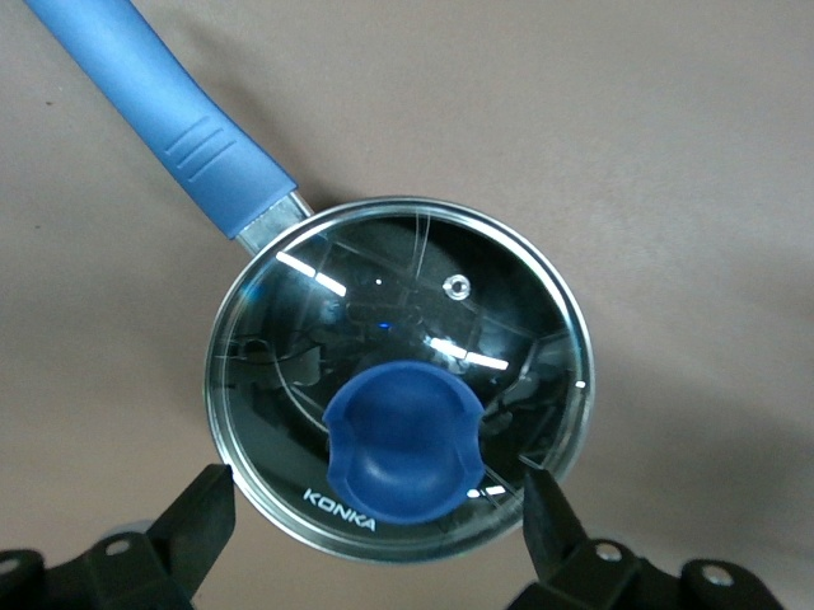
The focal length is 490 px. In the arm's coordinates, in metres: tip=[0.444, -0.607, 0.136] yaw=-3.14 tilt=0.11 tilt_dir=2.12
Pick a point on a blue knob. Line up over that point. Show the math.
Blue knob: at (405, 464)
Where the gripper would land: (380, 476)
Offset right in the picture ≈ 0.009 m
Offset up in the picture ≈ 0.003 m
Picture right, in the arm's axes = (cos(yaw), sin(yaw)) = (cos(-3.14), sin(-3.14)) = (-1.000, -0.002)
Picture up, in the arm's axes = (-sin(yaw), cos(yaw)) = (0.002, -1.000)
Move = offset right × picture right + offset up × picture up = 0.009 × (-1.000, -0.002) + 0.003 × (0.002, -1.000) = (-0.009, -0.003) m
New position = tip + move = (0.444, -0.607) + (-0.009, -0.003) = (0.435, -0.610) m
Length of the move = √((-0.009)² + (-0.003)²) = 0.009 m
Lined up before the move (within 0.02 m)? 0.009 < 0.02, so yes
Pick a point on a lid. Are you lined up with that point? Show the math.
Lid: at (377, 282)
Where the gripper would land: (380, 476)
Offset right in the picture ≈ 0.000 m
Offset up in the picture ≈ 0.061 m
Picture right, in the arm's axes = (cos(yaw), sin(yaw)) = (cos(-3.14), sin(-3.14)) = (-1.000, -0.002)
Picture up, in the arm's axes = (-sin(yaw), cos(yaw)) = (0.002, -1.000)
Move = offset right × picture right + offset up × picture up = 0.000 × (-1.000, -0.002) + 0.061 × (0.002, -1.000) = (0.000, -0.061) m
New position = tip + move = (0.444, -0.607) + (0.000, -0.061) = (0.444, -0.668) m
Length of the move = √(0.000² + (-0.061)²) = 0.061 m
Lined up (within 0.02 m)? 0.061 ≥ 0.02, so no
